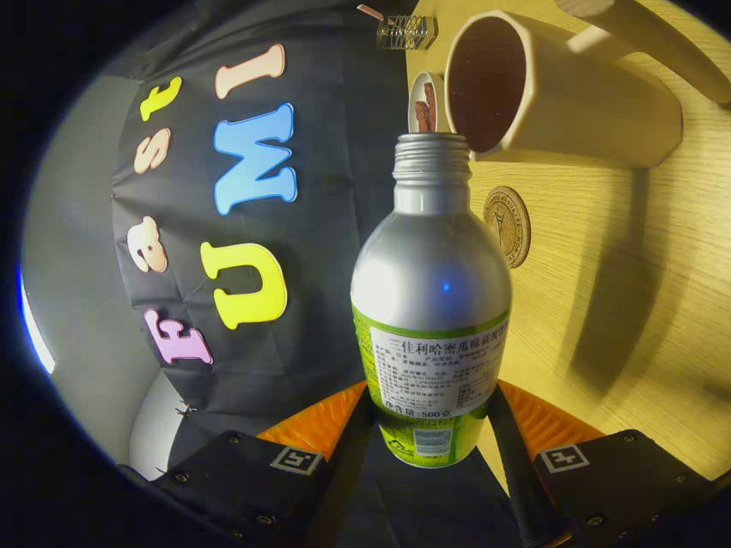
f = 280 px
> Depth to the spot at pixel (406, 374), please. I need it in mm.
I'd say 96mm.
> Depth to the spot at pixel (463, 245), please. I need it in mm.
I'd say 86mm.
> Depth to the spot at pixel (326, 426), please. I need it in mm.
I'd say 102mm.
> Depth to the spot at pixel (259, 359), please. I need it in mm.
I'd say 946mm.
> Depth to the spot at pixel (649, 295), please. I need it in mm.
I'd say 119mm.
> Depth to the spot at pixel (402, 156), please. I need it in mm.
I'd say 89mm.
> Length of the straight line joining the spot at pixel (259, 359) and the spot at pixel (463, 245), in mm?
The distance is about 1028mm.
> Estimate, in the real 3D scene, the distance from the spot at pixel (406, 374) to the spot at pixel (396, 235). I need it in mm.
57mm
